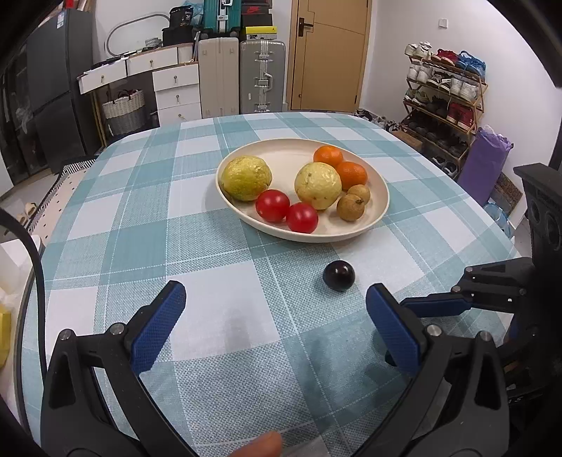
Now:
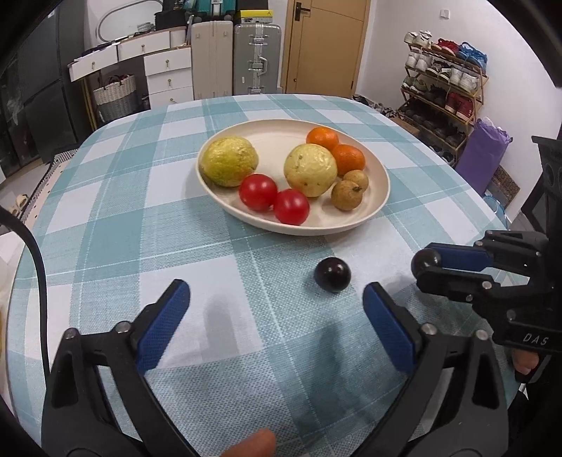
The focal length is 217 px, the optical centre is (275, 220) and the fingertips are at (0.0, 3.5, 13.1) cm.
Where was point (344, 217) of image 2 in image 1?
[348, 227]
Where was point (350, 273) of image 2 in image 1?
[354, 274]
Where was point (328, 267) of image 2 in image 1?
[335, 268]
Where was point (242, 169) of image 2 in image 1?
[259, 185]
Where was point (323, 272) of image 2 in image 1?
[330, 273]
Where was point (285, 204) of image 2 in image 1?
[296, 215]
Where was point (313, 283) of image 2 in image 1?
[322, 283]
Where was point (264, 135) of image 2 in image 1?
[275, 154]
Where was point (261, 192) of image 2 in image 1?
[275, 206]
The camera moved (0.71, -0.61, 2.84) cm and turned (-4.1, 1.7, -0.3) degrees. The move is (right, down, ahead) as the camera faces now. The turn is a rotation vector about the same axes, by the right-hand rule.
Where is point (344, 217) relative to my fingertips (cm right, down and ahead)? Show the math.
Match in image 1: (348, 227)
Lens distortion: small
With the camera's turn undone = (348, 227) rotated by (4.1, -1.7, 0.3) degrees = (341, 212)
Disparity in y = 212 - 217 = -5 px, too small to triangulate
Depth by eye ≈ 21.9 cm
Right of the camera ≈ 7.2 cm
Down from the camera ≈ -0.3 cm
Offset = (right, down, depth) - fingertips = (7.2, -0.3, 21.9) - (0.0, 3.5, 13.1) = (7.2, -3.8, 8.8) cm
Between the fingers? no
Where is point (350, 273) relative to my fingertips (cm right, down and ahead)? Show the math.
Match in image 1: (354, 274)
Lens distortion: small
With the camera's turn undone = (354, 274) rotated by (4.1, -1.7, 0.3) degrees = (345, 258)
Disparity in y = 258 - 273 = -15 px
Pixels from centre = 258 - 220 = 38 px
Depth = (focal length * move down - pixels from centre * move ahead) / disparity = (217 * (-0.61) - 38 * 2.84) / (-15) = (-132.37 - 107.92) / (-15) = -240.29 / (-15) = 16.0 cm
Right of the camera ≈ 5.9 cm
Down from the camera ≈ 4.2 cm
Offset = (right, down, depth) - fingertips = (5.9, 4.2, 16.0) - (0.0, 3.5, 13.1) = (5.9, 0.7, 2.9) cm
Between the fingers? no
